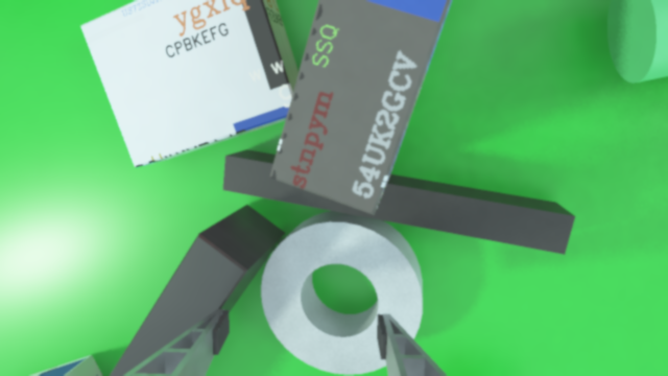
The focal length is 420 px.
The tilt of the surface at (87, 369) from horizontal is 90°.
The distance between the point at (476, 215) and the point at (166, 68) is 12.9 cm.
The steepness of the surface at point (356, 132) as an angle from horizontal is 0°.
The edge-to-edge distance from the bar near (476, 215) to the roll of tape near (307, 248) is 0.4 cm.
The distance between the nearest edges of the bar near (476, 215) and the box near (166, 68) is 0.7 cm.
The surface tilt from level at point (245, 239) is 90°.
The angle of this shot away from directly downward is 16°.
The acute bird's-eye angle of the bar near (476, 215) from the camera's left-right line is 8°.
